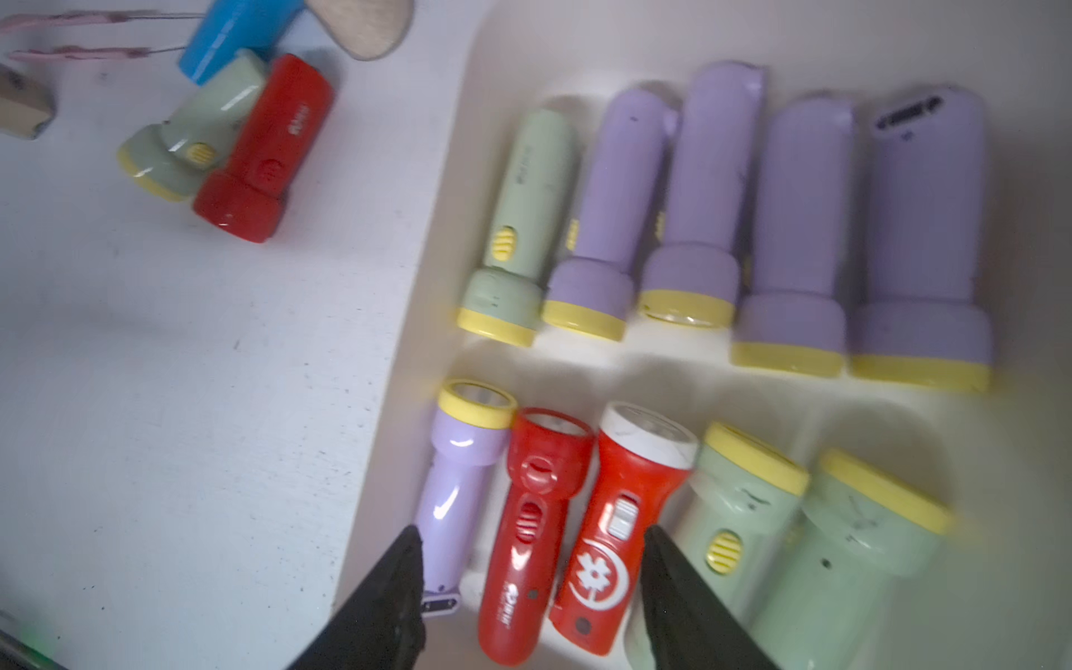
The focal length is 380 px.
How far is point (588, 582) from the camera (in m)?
0.188
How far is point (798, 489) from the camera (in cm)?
16.2
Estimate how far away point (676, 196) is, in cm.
18.7
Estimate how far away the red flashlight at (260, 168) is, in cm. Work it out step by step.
Actual size: about 11.7 cm
Edge pixels: (225, 230), (318, 72)
Apparent size = sqrt((318 - 225)^2 + (230 - 72)^2) = 183 px
Depth = focal length * actual size / apparent size = 380 * 11.7 / 183 = 24.3 cm
